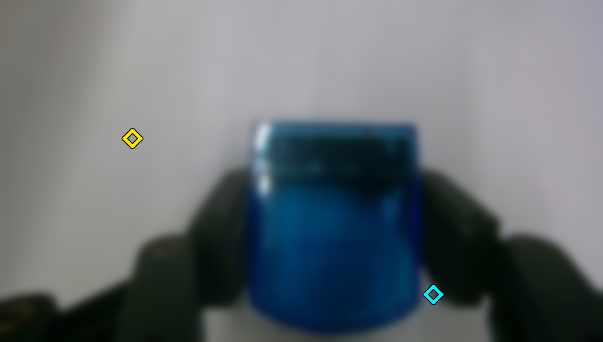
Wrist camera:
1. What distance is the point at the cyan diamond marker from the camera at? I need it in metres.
Depth: 0.101 m.
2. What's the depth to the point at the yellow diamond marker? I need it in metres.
It's about 0.113 m away.
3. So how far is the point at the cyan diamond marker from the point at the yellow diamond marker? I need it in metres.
It's about 0.119 m.
